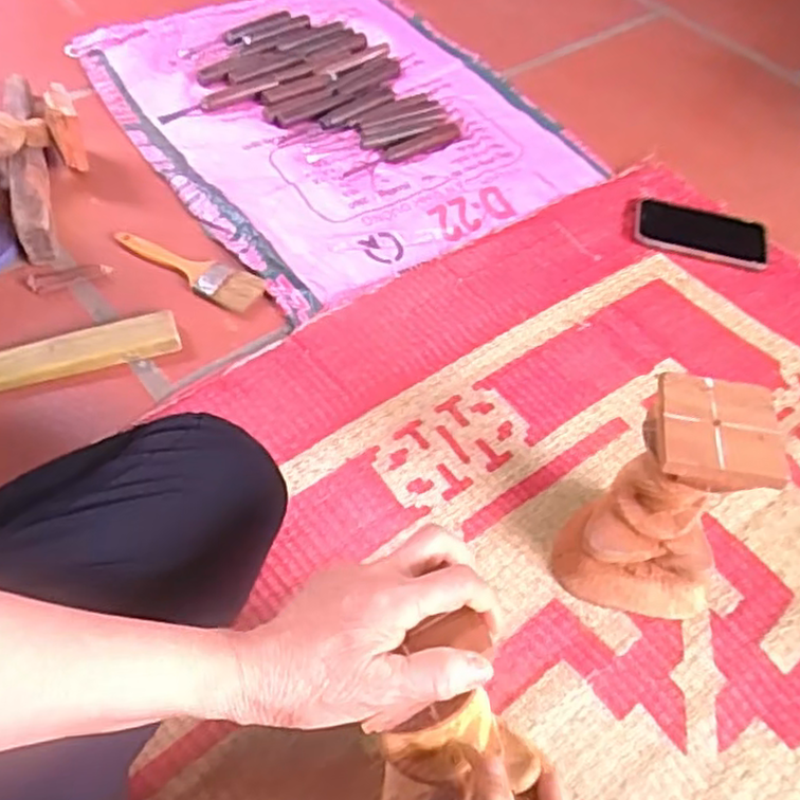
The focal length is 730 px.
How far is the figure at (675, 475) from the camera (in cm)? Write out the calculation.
Edge pixels: (751, 385), (610, 608)
Actual size across the line of sight ≈ 19.5 cm
Size in pixels = √((751 − 610)² + (608 − 385)²) = 264 px
Depth = focal length × actual size / size in pixels = 730 × 19.5 / 264 = 53.9 cm
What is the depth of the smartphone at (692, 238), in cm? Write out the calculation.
Edge pixels: (634, 218), (768, 249)
Actual size across the line of sight ≈ 15.6 cm
Size in pixels = √((768 − 634)² + (249 − 218)²) = 138 px
Depth = focal length × actual size / size in pixels = 730 × 15.6 / 138 = 82.5 cm
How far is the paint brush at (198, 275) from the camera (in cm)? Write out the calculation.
Edge pixels: (113, 238), (265, 289)
Actual size across the line of sight ≈ 16.9 cm
Size in pixels = √((265 − 113)² + (289 − 238)²) = 160 px
Depth = focal length × actual size / size in pixels = 730 × 16.9 / 160 = 77.1 cm
